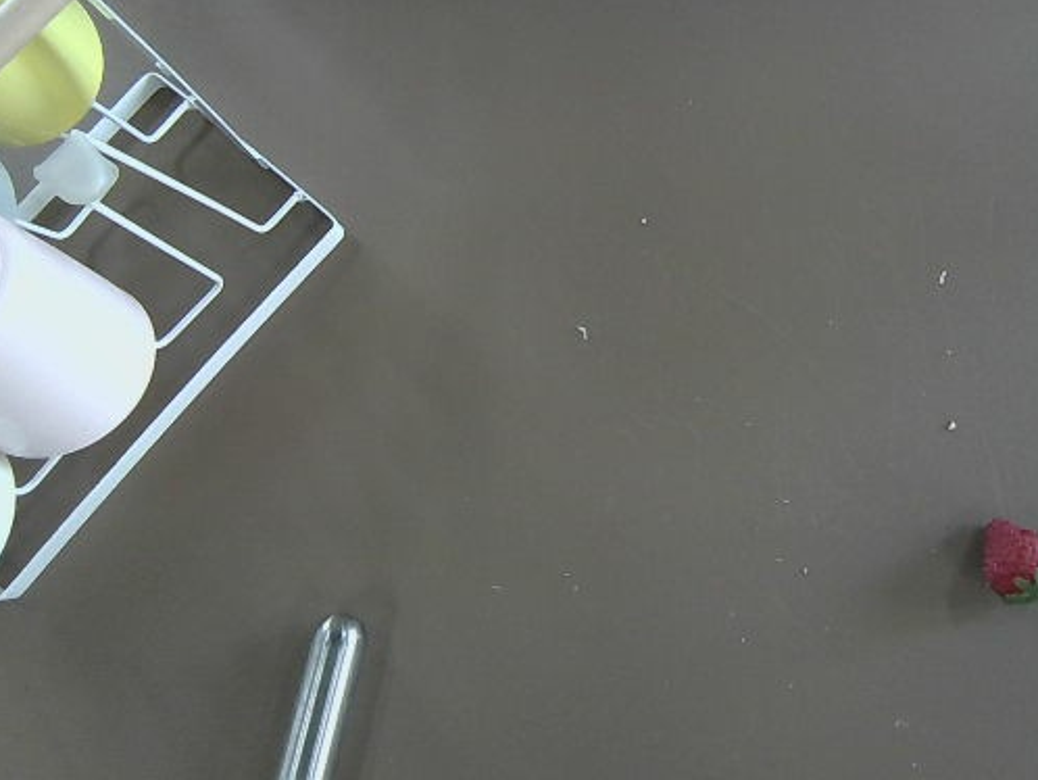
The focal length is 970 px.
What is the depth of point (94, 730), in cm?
42.6
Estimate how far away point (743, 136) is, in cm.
49.1
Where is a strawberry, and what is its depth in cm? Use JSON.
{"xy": [1020, 562], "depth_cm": 41.3}
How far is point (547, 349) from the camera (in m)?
0.466
